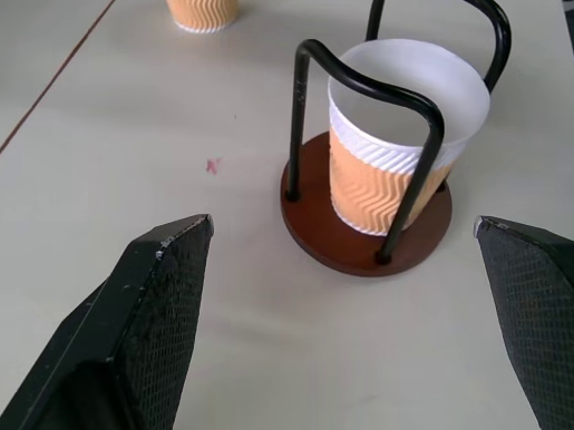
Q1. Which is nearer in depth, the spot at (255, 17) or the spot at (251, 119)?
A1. the spot at (251, 119)

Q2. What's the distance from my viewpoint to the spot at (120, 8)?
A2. 35.6 cm

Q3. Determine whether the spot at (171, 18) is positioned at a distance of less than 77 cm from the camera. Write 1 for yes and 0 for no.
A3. 1

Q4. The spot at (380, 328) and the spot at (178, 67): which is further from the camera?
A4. the spot at (178, 67)

